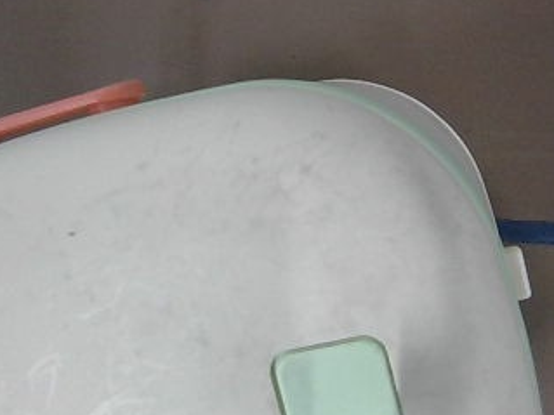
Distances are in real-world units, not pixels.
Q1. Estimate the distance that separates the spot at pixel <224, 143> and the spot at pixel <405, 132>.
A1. 4.2 cm

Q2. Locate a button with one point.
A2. <337, 403>

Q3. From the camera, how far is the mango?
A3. No mango in this image

